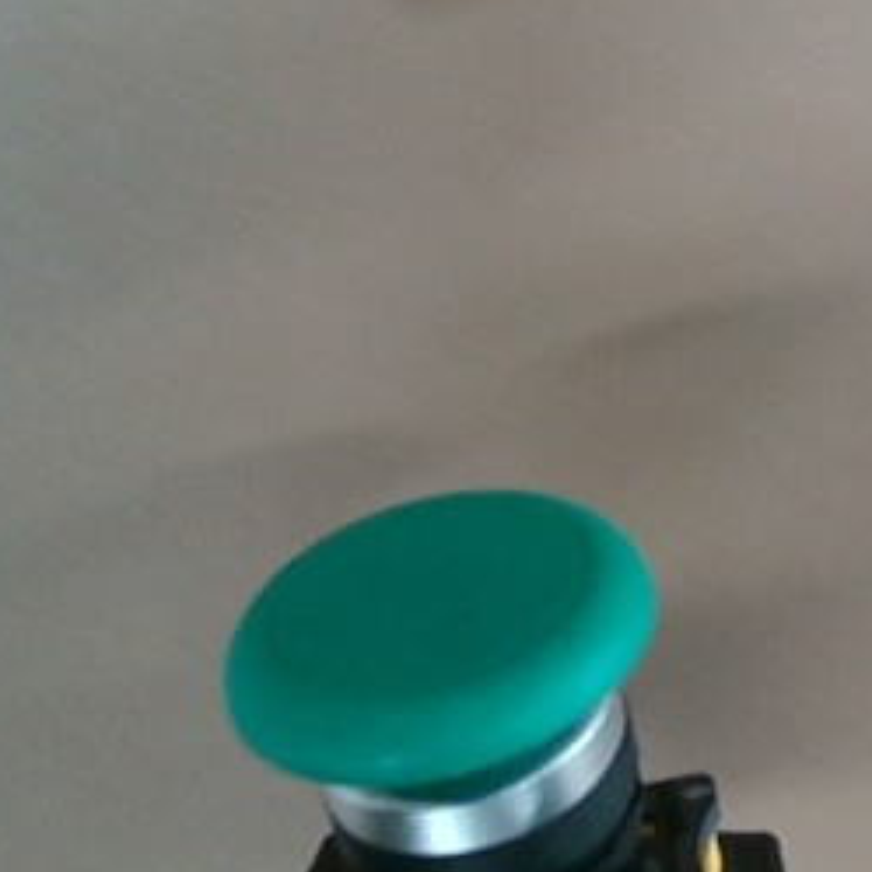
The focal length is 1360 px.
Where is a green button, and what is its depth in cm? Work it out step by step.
Pixel: (453, 632)
Endpoints: (226, 669), (657, 612)
Span in the image = √((657 − 226)² + (669 − 612)²) = 435 px
True span ≈ 3.9 cm
Distance from the camera = focal length × true span ÷ span in the image = 1360 × 3.9 ÷ 435 = 12.2 cm
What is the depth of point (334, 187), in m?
0.159
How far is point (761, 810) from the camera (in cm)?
20.5
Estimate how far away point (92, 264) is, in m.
0.162
